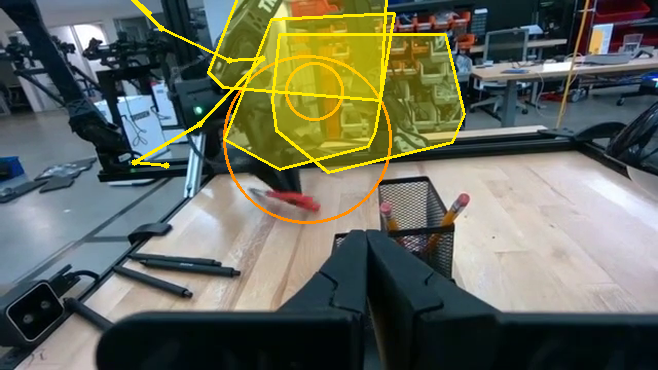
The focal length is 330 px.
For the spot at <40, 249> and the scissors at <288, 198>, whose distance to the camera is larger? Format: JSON {"result": "spot at <40, 249>"}
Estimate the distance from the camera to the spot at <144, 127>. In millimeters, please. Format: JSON {"result_mm": 3175}
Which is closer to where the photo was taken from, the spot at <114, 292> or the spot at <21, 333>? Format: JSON {"result": "spot at <21, 333>"}
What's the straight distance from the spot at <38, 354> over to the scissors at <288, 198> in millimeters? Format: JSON {"result_mm": 315}
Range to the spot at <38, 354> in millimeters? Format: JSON {"result_mm": 311}
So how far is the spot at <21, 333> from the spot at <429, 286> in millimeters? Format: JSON {"result_mm": 404}
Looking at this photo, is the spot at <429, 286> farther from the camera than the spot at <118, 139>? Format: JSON {"result": false}
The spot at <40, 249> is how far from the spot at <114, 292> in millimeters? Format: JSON {"result_mm": 2429}
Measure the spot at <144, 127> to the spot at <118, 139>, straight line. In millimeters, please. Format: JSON {"result_mm": 2854}
